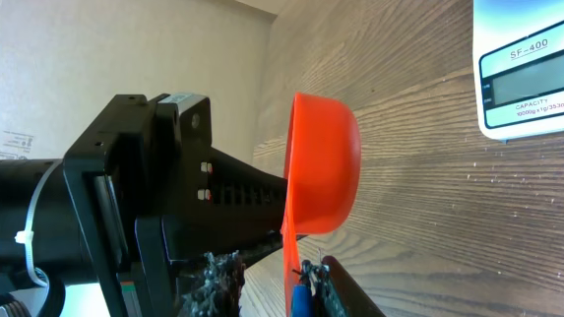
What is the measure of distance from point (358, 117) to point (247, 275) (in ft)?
1.715

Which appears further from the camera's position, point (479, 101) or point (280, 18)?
point (280, 18)

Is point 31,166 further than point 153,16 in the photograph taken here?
No

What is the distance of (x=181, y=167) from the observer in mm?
144

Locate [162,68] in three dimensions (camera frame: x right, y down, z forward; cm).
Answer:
(-30.0, -22.7, 80.2)

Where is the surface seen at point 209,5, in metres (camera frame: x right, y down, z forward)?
(-0.195, -0.409, 0.846)

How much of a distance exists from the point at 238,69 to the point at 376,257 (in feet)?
2.264

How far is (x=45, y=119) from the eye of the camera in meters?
0.701

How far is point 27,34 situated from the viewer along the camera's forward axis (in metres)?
0.685

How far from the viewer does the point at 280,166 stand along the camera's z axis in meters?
0.679

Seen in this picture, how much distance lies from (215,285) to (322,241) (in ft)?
1.337

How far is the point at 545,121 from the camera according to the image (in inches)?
7.65

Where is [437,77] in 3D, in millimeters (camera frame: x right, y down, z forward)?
(148, -78, 302)

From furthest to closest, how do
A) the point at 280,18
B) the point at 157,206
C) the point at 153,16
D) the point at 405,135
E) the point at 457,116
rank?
the point at 280,18 → the point at 153,16 → the point at 405,135 → the point at 457,116 → the point at 157,206

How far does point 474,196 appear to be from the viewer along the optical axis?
0.815ft

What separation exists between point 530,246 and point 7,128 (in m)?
0.887

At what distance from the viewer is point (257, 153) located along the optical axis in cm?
87.2

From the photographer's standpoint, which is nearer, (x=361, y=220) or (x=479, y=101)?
(x=479, y=101)

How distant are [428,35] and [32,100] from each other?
2.575ft

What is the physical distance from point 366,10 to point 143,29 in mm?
580

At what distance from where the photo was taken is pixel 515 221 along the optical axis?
21.7 centimetres

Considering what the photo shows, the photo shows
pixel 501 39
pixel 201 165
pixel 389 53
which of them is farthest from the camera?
pixel 389 53

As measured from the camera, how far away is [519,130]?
20.8cm
